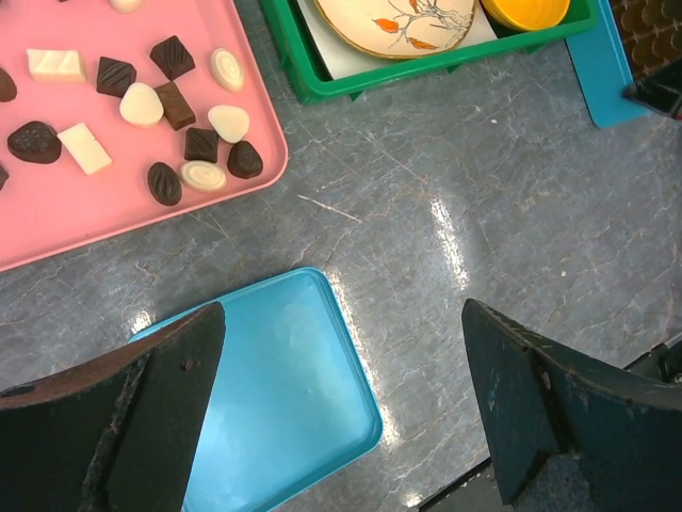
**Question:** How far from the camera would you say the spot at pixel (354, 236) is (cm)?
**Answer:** Around 41.3 cm.

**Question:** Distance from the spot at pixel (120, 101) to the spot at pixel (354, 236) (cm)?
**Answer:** About 23.3 cm, straight-line.

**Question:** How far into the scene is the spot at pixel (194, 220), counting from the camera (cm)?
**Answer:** Estimated at 36.0 cm.

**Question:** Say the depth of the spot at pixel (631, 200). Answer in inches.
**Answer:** The depth is 22.2 in.

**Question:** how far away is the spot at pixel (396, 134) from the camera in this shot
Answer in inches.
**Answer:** The spot at pixel (396, 134) sits about 17.2 in away.

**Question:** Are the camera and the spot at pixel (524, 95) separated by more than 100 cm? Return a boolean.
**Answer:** False

